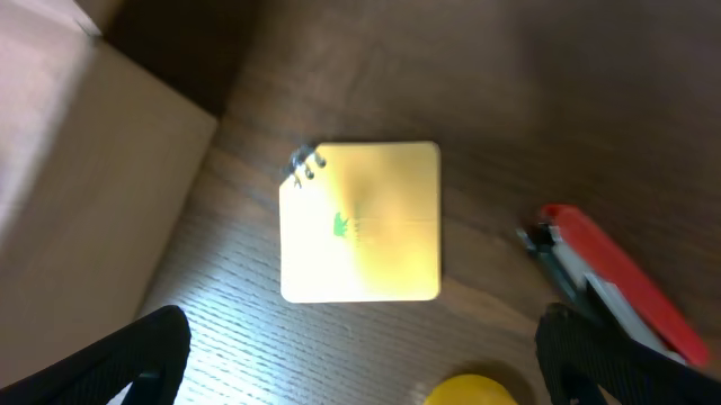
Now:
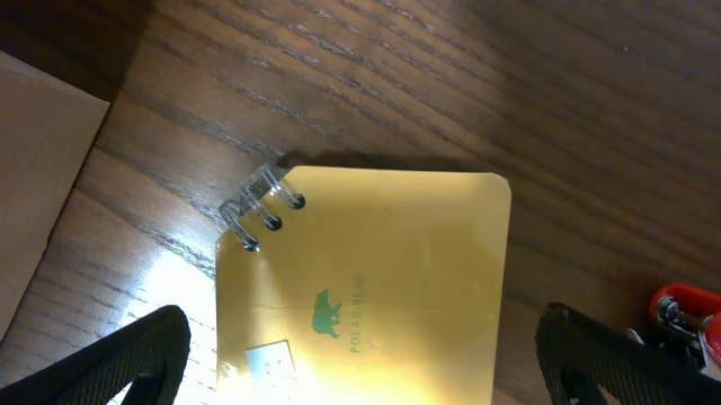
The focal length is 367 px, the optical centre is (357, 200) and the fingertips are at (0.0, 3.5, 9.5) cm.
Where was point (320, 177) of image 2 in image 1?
[334, 149]
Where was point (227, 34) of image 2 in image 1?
[280, 80]
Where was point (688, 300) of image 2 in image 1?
[551, 210]
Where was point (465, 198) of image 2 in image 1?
[414, 156]
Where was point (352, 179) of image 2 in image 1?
[351, 149]
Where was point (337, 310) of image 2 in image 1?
[346, 223]
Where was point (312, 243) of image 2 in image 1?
[331, 184]
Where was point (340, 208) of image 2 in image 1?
[345, 164]
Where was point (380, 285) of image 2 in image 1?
[369, 207]
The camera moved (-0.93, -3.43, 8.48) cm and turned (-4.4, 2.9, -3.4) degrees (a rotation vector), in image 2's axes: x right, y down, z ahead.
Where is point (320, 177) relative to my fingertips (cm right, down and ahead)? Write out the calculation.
Match in image 1: (334, 149)
Lens distortion: small
With the camera's turn undone = (334, 149) rotated by (4.4, -2.9, 3.4) degrees = (319, 118)
Shift in y = 118 - 177 = -59 px
Pixels from centre = 118 - 200 = -82 px
Depth = (focal length * move down - pixels from centre * move ahead) / shift = (367 * (-3.43) - (-82) * 8.48) / (-59) = (-1258.81 - (-695.36)) / (-59) = -563.45 / (-59) = 9.6 cm
Right of the camera = (x - centre x) * depth / focal length = (320 - 357) * 9.6 / 367 = -1.0 cm
Down from the camera = (y - centre y) * depth / focal length = (177 - 200) * 9.6 / 367 = -0.6 cm
From the fingertips = (right, down, depth) - fingertips = (-1.0, -0.6, 9.6) - (0.0, 3.5, 9.5) = (-1.0, -4.1, 0.1) cm
Would closing now pinch that exact spot? no
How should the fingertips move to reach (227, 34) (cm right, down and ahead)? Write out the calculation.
Match in image 1: (280, 80)
Lens distortion: small
With the camera's turn undone = (280, 80) rotated by (4.4, -2.9, 3.4) degrees = (266, 41)
Shift in x = 266 - 227 = 39 px
Pixels from centre = 266 - 357 = -91 px
Depth = (focal length * move right - pixels from centre * move ahead) / shift = (367 * (-0.93) - (-91) * 8.48) / 39 = (-341.31 - (-771.68)) / 39 = 430.37 / 39 = 11.0 cm
Right of the camera = (x - centre x) * depth / focal length = (227 - 357) * 11.0 / 367 = -3.9 cm
Down from the camera = (y - centre y) * depth / focal length = (34 - 200) * 11.0 / 367 = -5.0 cm
From the fingertips = (right, down, depth) - fingertips = (-3.9, -5.0, 11.0) - (0.0, 3.5, 9.5) = (-3.9, -8.5, 1.5) cm
Would closing now pinch that exact spot? no
